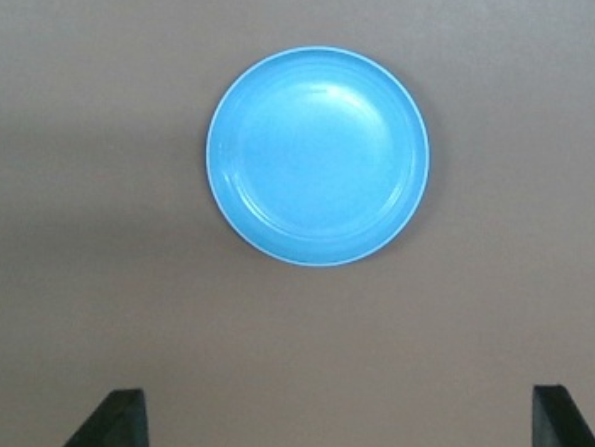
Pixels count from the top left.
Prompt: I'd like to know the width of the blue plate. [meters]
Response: About 0.196 metres.

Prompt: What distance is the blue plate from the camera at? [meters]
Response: About 0.595 metres.

